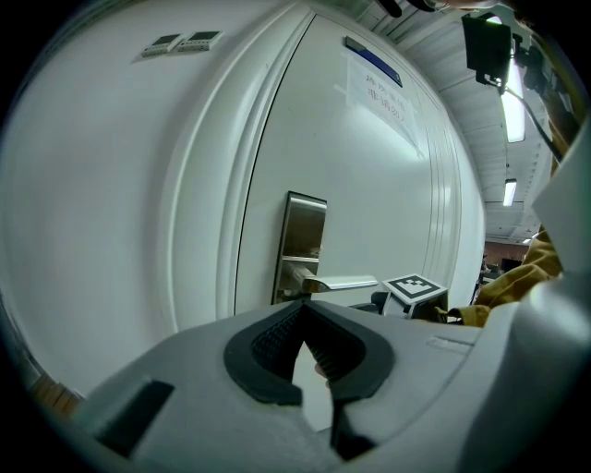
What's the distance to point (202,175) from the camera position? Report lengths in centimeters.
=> 15.7cm
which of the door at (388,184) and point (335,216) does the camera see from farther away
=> the door at (388,184)
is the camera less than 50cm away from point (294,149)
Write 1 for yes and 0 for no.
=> 1
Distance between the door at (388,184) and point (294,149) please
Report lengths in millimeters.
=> 244mm
